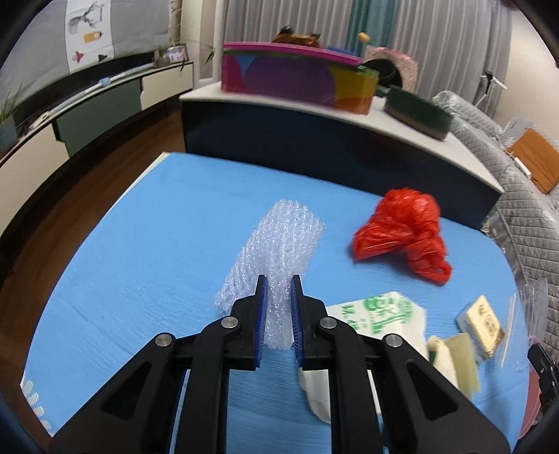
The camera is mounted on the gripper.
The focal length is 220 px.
Measured from the camera, the crumpled red plastic bag seen at 402,231 is 194 mm away.
The blue mat seen at 157,217 has a depth from the camera of 228 mm.
Looking through the camera, the point at 267,144 is about 305 mm away.
The point at 368,211 sits 279 mm from the camera.
The distance separating the crumpled red plastic bag seen at 402,231 and the colourful box seen at 293,79 is roughly 249 mm.
Depth-wise, the point at 368,63 exceeds the point at 322,298 by 327 mm.
